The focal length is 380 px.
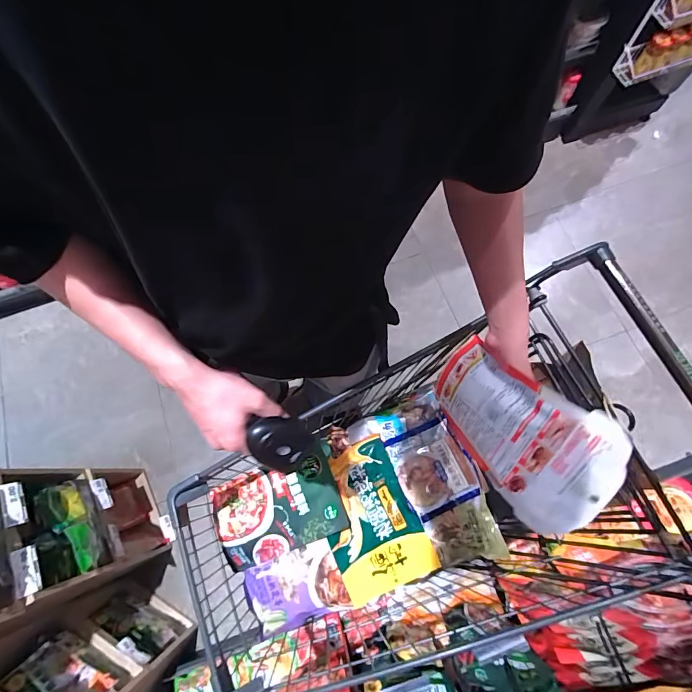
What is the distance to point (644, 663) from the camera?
738 millimetres

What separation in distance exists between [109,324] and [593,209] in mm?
1915

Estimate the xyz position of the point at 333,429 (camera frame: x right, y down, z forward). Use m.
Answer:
(-0.027, 0.190, 0.871)

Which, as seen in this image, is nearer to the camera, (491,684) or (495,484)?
(495,484)

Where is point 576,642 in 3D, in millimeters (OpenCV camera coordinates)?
(461, 591, 765)

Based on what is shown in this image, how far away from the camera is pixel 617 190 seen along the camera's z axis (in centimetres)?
168.2

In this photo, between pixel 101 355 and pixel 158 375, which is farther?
pixel 101 355

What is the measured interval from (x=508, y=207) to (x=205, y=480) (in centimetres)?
62.7

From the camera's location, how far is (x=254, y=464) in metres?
0.82

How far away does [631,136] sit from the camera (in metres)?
1.81

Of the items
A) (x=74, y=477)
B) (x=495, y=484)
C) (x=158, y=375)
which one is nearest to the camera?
(x=158, y=375)

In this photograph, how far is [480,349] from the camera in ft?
1.83

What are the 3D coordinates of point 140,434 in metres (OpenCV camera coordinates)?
(-0.760, 0.328, 1.420)

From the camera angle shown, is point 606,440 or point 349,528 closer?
point 606,440

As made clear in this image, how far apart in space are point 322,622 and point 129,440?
2.994 ft

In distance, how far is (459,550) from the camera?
791 millimetres

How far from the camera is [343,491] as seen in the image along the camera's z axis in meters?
0.81

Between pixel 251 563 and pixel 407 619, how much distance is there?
53.5 cm

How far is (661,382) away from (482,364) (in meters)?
1.23

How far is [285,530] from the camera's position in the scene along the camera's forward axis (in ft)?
2.57

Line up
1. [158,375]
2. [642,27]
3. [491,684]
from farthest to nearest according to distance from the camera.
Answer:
[642,27], [491,684], [158,375]

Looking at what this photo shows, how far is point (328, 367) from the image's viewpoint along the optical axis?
1.750ft

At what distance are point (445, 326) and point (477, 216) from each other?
3.573ft
